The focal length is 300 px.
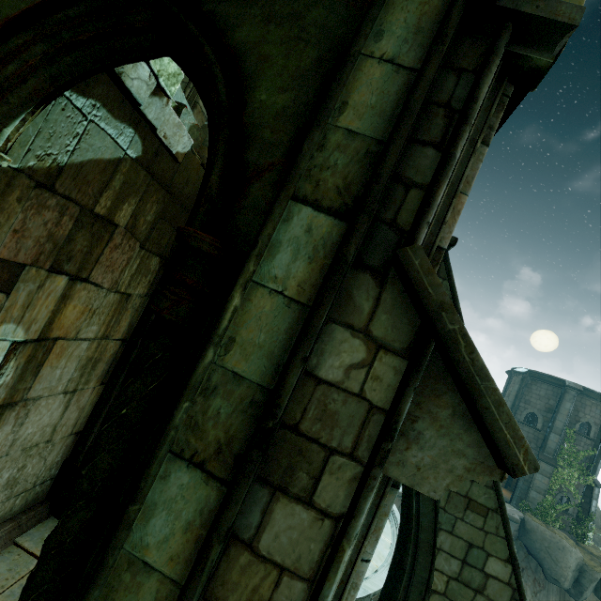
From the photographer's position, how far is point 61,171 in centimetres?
342

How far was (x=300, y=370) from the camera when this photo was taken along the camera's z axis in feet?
4.92

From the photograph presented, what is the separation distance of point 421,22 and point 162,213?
15.4 feet

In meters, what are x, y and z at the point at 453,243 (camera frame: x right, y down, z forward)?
(2.77, -1.03, 5.45)

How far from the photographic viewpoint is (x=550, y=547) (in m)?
18.0

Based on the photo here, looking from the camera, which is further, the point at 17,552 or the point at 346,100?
the point at 17,552

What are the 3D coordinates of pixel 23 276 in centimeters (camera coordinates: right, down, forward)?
(-324, -28, 351)

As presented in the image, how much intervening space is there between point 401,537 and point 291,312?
5.84 m

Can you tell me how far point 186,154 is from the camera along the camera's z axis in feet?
17.0

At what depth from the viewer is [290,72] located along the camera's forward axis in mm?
1821

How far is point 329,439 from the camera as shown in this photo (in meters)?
1.50

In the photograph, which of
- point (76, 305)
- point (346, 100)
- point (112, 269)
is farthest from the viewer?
point (112, 269)

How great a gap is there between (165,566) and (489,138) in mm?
2922

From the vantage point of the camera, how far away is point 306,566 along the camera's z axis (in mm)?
1427

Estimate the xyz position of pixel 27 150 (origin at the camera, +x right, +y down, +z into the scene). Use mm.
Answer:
(-2762, -1517, 3043)

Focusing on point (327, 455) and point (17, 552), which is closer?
point (327, 455)

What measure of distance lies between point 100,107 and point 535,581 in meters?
29.4

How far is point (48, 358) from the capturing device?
429 cm

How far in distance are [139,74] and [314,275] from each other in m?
3.82

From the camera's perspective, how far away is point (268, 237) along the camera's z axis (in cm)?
160

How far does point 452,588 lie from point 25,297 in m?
7.41

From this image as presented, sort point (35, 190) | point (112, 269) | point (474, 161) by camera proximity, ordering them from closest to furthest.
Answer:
point (474, 161) → point (35, 190) → point (112, 269)

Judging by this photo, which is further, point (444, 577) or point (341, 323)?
point (444, 577)
